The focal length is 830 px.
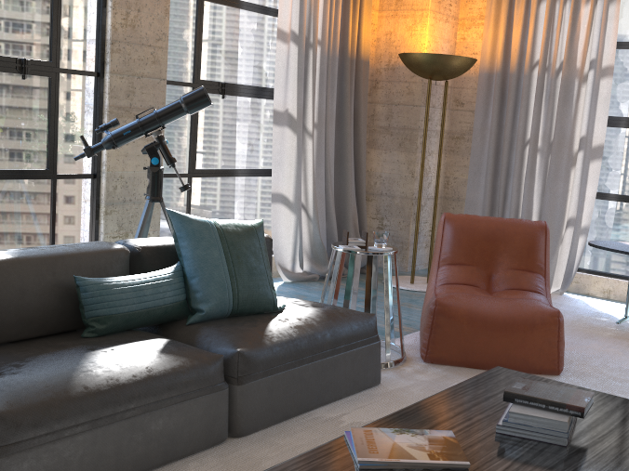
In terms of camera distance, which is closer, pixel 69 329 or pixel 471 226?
pixel 69 329

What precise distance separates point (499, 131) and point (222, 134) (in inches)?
95.1

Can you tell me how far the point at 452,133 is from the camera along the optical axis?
24.3 feet

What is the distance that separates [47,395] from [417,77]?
507 cm

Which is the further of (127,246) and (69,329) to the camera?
(127,246)

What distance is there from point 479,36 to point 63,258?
498cm

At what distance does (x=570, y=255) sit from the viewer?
654 centimetres

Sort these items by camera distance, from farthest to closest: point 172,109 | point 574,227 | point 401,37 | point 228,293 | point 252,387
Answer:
point 401,37
point 574,227
point 172,109
point 228,293
point 252,387

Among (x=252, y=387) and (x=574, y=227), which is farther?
(x=574, y=227)

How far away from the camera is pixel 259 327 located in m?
3.47

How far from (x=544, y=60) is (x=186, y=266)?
420 cm

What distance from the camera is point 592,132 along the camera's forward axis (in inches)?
252

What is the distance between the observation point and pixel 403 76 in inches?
280

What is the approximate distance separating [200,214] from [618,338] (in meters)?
2.99

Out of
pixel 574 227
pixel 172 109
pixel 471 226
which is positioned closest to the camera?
pixel 172 109

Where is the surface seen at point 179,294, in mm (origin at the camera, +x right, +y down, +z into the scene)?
(-564, 245, 3483)

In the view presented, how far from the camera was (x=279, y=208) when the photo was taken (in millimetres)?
6362

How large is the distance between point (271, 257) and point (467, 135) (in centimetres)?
373

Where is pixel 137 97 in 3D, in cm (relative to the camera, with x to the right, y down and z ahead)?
(-112, -88, 530)

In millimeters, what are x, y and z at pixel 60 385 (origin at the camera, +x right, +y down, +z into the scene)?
(-804, 479, 2673)

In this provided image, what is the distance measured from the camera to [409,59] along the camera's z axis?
6.27 metres

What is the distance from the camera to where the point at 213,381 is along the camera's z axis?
10.2 ft

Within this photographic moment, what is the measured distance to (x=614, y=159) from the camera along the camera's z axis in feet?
21.6
